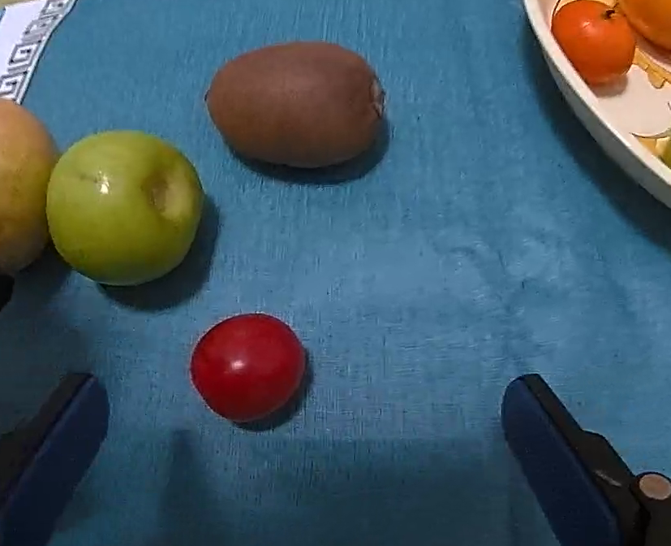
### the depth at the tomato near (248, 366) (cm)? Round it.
Seen from the camera, the tomato near (248, 366) lies at a depth of 14 cm.

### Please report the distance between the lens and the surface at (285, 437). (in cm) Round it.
The surface at (285, 437) is at a depth of 15 cm.

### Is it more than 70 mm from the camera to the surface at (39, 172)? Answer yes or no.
Yes

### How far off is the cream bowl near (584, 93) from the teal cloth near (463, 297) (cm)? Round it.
The real-world distance between the teal cloth near (463, 297) and the cream bowl near (584, 93) is approximately 8 cm.

